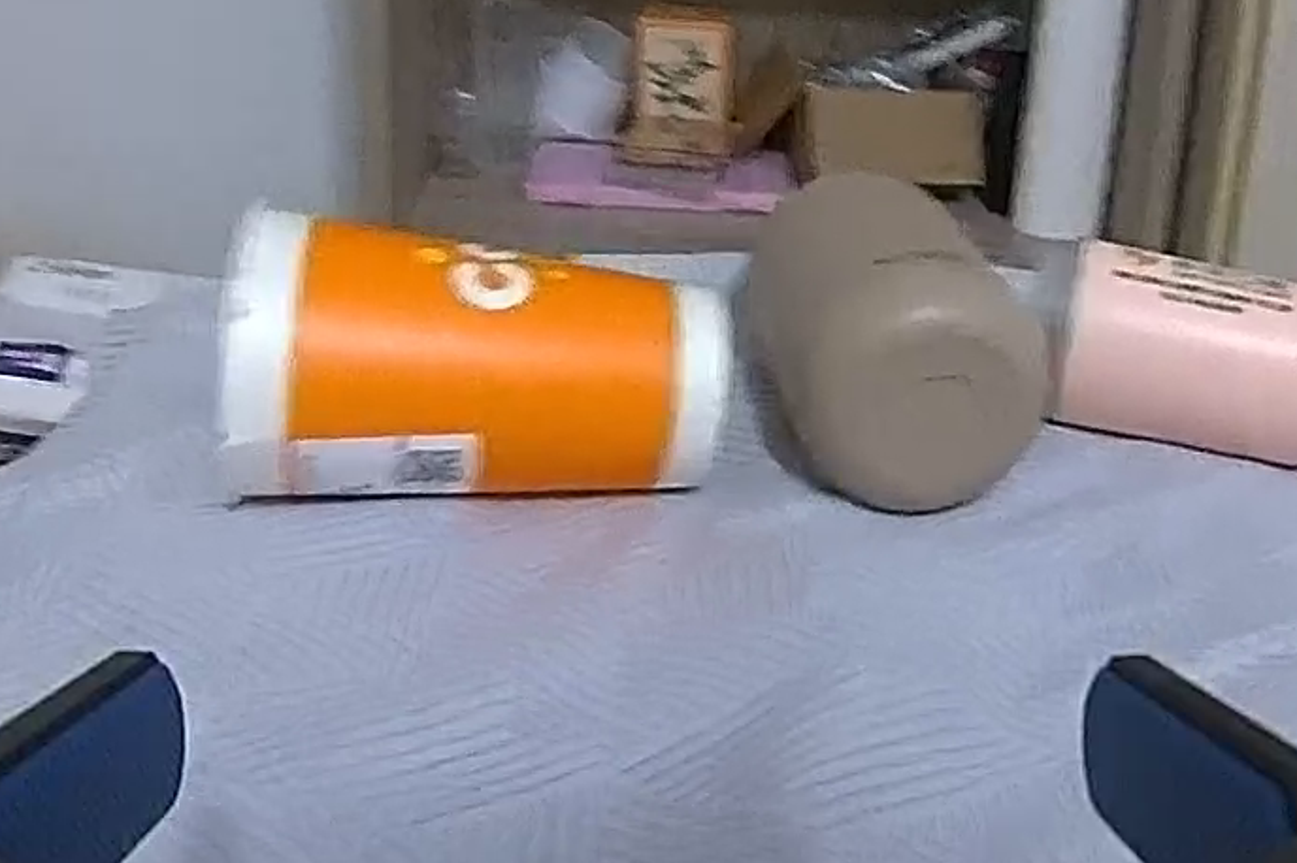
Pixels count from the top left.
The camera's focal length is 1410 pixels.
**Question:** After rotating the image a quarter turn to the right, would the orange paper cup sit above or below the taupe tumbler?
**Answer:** above

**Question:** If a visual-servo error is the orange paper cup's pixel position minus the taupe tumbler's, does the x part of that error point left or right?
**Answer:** left

